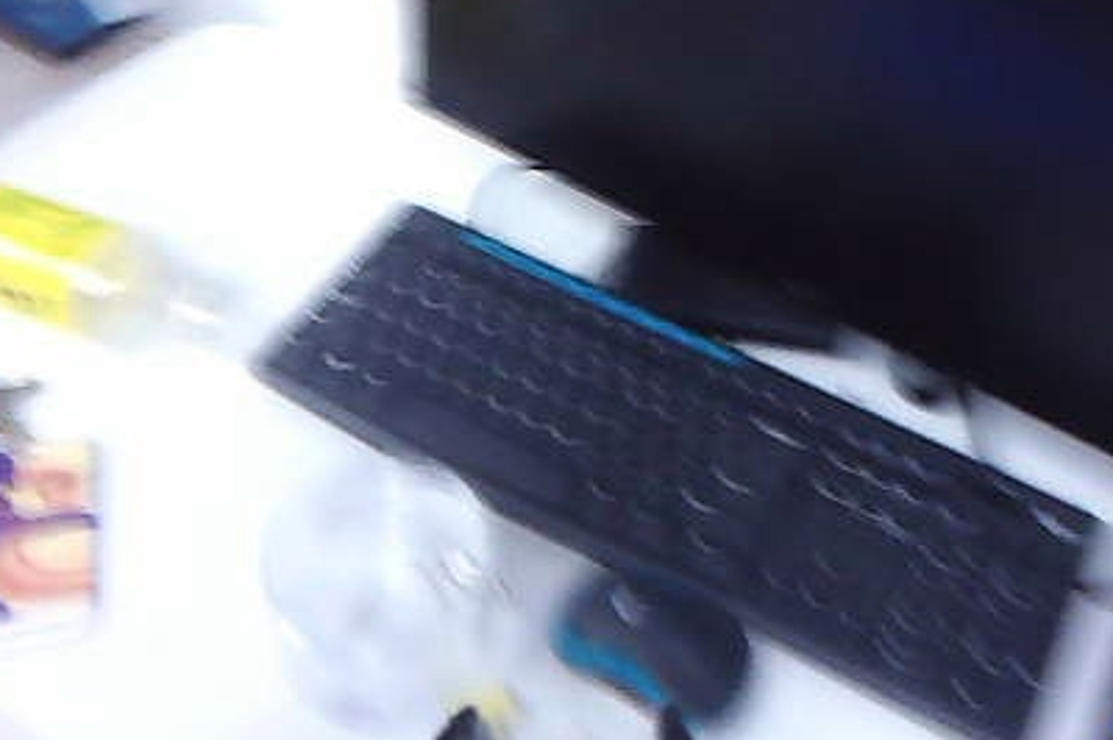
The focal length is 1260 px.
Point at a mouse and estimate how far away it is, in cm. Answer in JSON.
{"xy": [646, 638], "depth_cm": 57.3}
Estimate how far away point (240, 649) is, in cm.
58.3
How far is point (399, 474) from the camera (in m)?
0.661
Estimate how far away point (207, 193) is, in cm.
79.2
